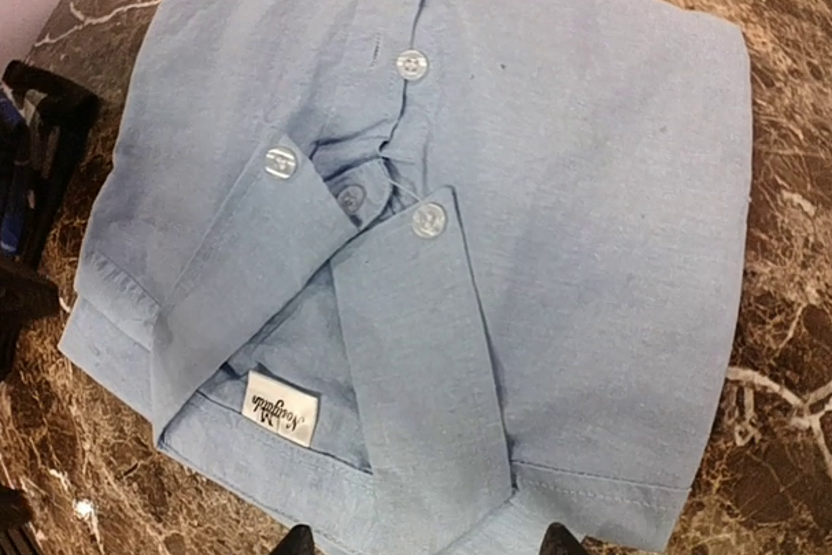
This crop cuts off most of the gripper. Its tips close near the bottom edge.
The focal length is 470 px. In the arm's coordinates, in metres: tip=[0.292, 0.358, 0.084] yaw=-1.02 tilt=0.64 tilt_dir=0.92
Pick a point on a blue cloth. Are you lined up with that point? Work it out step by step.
Blue cloth: pixel (513, 369)
Where the gripper would land if lowered straight down: (469, 495)
Error right in the picture ≈ 0.014 m
Error up in the picture ≈ 0.040 m
Picture right, in the arm's axes = (cos(yaw), sin(yaw)) = (cos(-1.02), sin(-1.02)) = (0.523, -0.852)
Picture up, in the arm's axes = (-sin(yaw), cos(yaw)) = (0.852, 0.523)
Move = error right * picture right + error up * picture up = 0.014 * (0.523, -0.852) + 0.040 * (0.852, 0.523) = (0.041, 0.009) m
New position = tip + move = (0.292, 0.358) + (0.041, 0.009) = (0.333, 0.367) m
Distance to move = sqrt(0.041^2 + 0.009^2) = 0.042 m
Lined up (within 0.02 m)? 0.042 >= 0.02, so no
